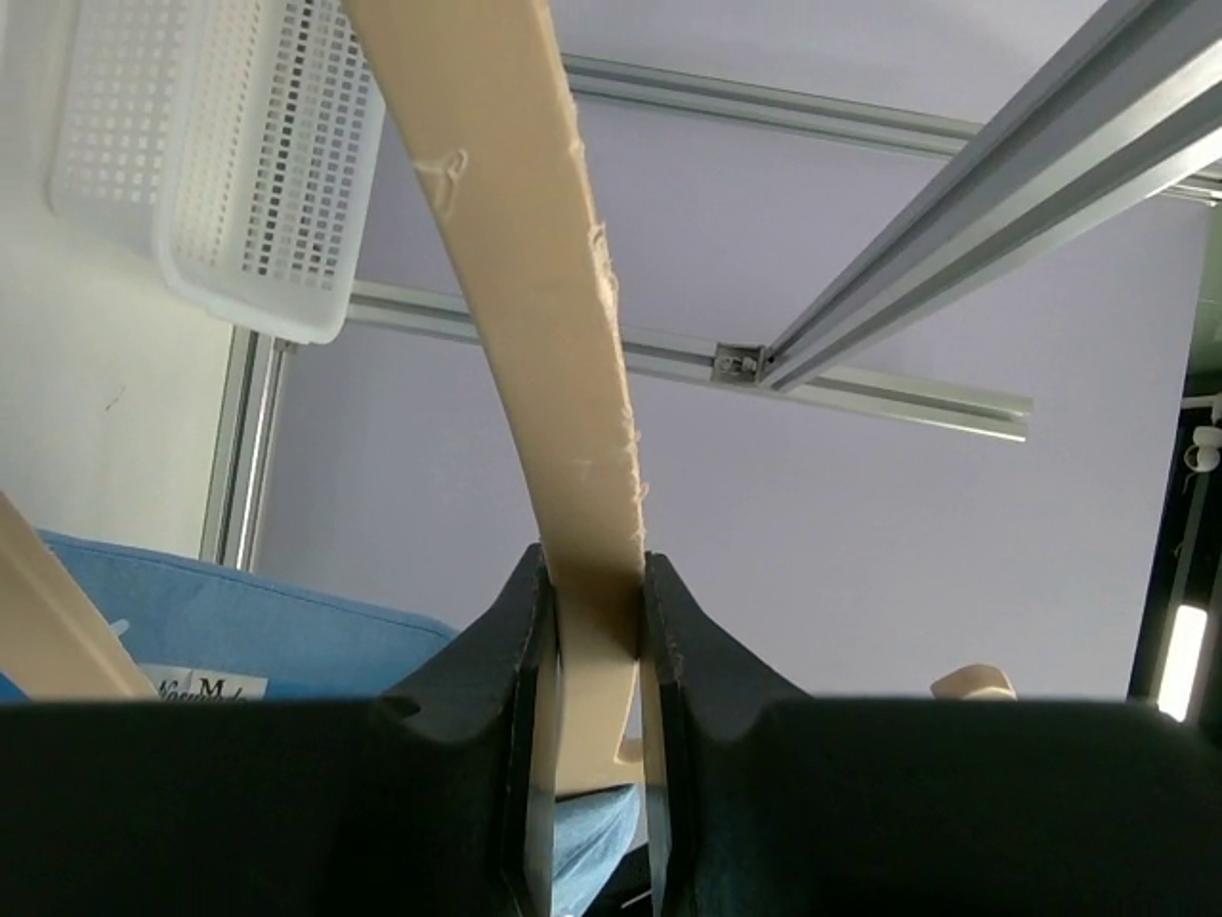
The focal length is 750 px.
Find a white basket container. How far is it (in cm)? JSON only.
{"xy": [222, 125], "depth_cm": 61.6}
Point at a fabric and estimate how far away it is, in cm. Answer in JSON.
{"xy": [210, 631], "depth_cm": 20.3}
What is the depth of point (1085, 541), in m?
0.753
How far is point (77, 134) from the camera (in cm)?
45.5
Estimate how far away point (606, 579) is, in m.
0.129
